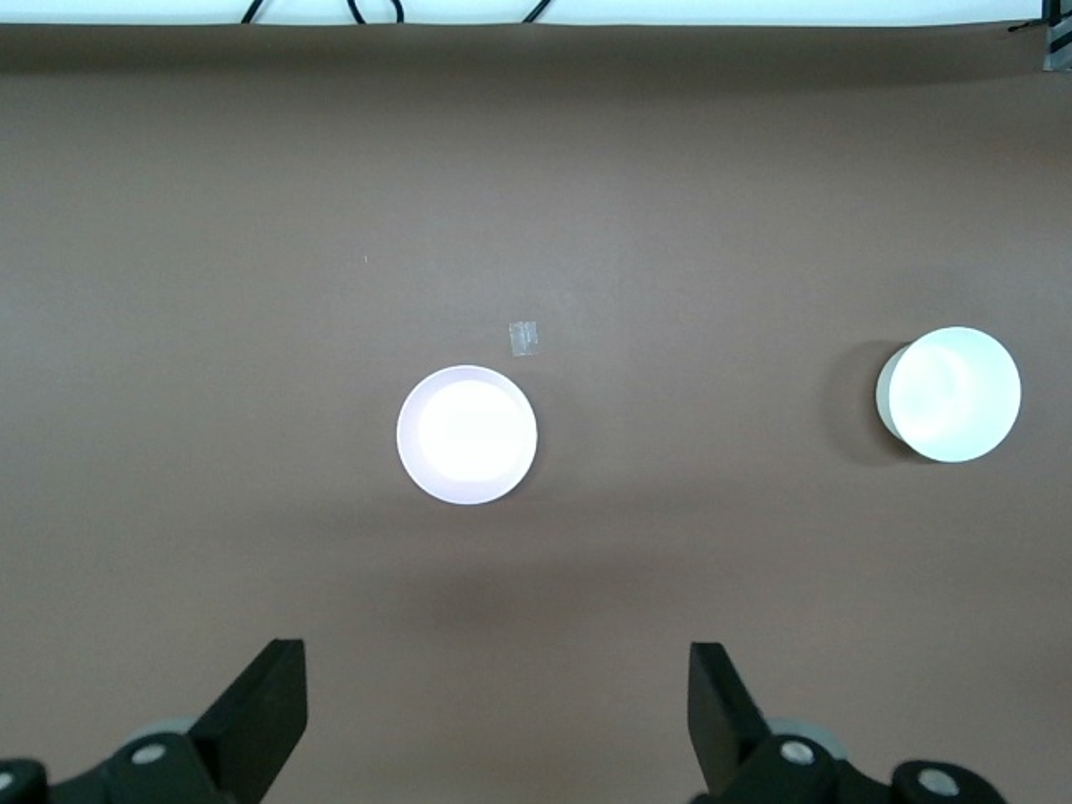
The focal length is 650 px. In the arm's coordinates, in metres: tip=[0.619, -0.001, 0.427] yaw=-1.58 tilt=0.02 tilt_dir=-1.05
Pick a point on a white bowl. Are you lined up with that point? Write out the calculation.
White bowl: at (466, 422)
Where the gripper would land: (520, 445)
Offset right in the image ≈ -0.049 m
Offset up in the image ≈ 0.019 m
Image right, in the arm's axes = (cos(yaw), sin(yaw)) = (cos(-1.58), sin(-1.58)) = (-0.009, -1.000)
Image up, in the arm's axes = (-sin(yaw), cos(yaw)) = (1.000, -0.009)
Move = offset right × image right + offset up × image up = -0.049 × (-0.009, -1.000) + 0.019 × (1.000, -0.009) = (0.019, 0.049) m
Target = tip + move = (0.619, -0.001) + (0.019, 0.049) = (0.638, 0.048) m
Length of the move = √(0.019² + 0.049²) = 0.053 m
Lined up (within 0.02 m)? 0.053 ≥ 0.02, so no
